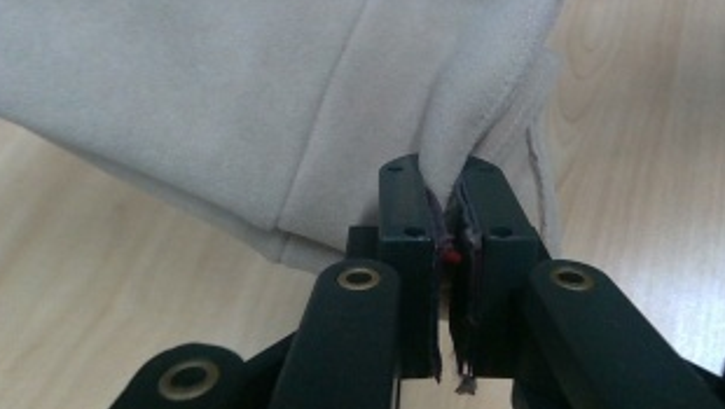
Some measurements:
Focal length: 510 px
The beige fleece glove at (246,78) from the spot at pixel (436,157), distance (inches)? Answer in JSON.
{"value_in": 2.3}
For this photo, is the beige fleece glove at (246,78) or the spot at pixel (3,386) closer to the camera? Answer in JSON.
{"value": "beige fleece glove at (246,78)"}
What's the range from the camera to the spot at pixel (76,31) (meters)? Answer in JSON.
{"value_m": 0.139}
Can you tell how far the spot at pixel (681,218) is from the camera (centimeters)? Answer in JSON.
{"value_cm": 22.9}
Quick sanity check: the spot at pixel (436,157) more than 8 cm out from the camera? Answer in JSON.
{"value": true}
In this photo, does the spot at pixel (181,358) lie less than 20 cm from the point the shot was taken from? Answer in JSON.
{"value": true}
